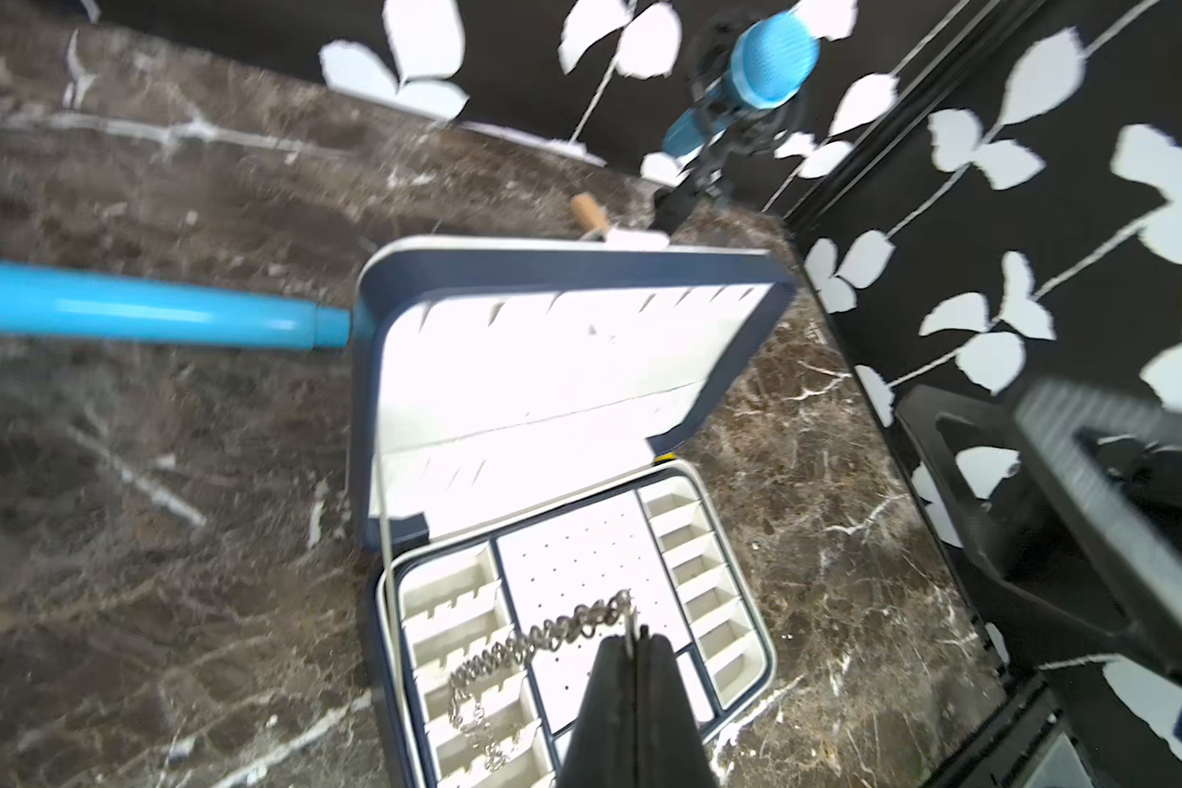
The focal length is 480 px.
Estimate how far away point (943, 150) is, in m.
0.713
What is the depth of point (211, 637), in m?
0.252
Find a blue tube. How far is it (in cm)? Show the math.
Location: (147, 312)
Endpoints: (151, 342), (155, 282)
Size in pixels = √((155 - 151)² + (342 - 282)²) = 60 px
Real size ≈ 3.4 cm
Depth = focal length × real size / size in pixels = 480 × 3.4 / 60 = 27.2 cm
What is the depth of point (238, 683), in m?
0.250
